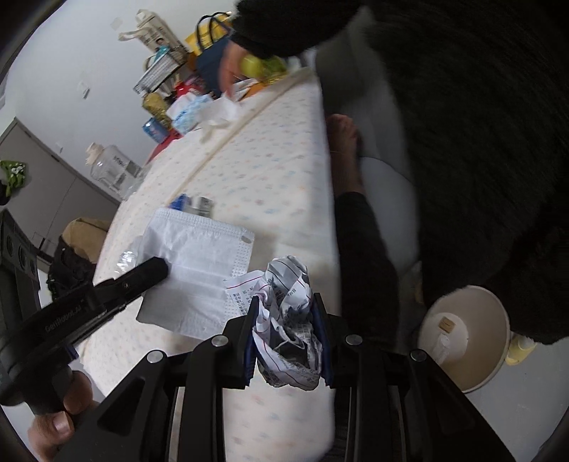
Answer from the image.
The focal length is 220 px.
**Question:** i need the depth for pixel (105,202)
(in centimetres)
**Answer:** 144.9

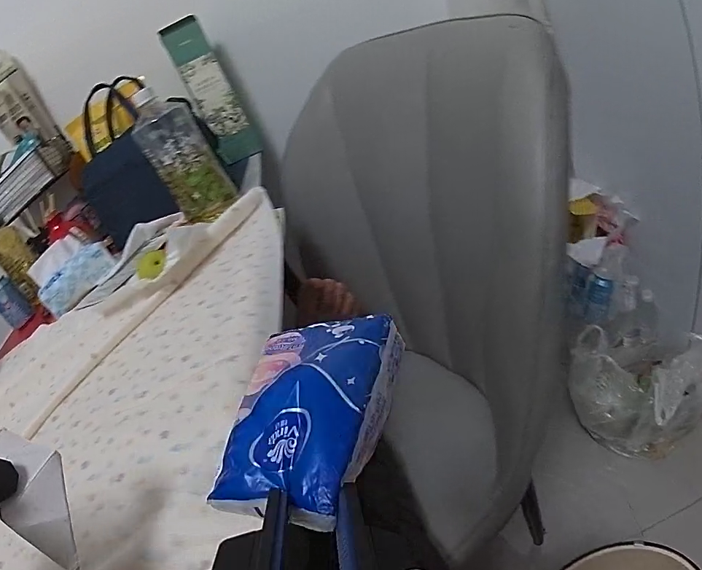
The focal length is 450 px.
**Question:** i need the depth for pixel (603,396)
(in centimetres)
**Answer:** 80.4

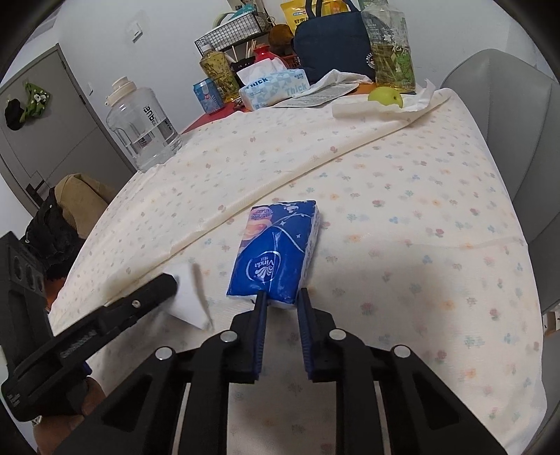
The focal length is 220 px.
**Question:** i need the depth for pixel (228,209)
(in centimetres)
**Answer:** 19.6

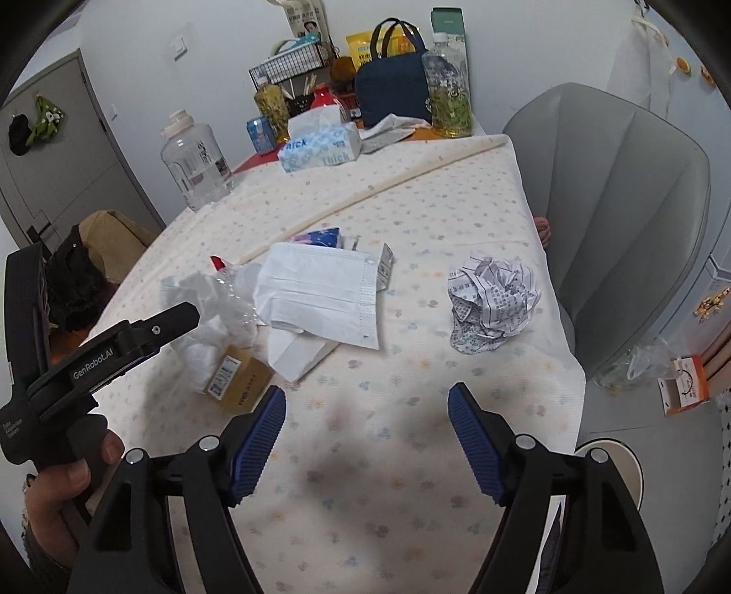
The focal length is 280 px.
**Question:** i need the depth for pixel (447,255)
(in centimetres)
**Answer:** 25.2

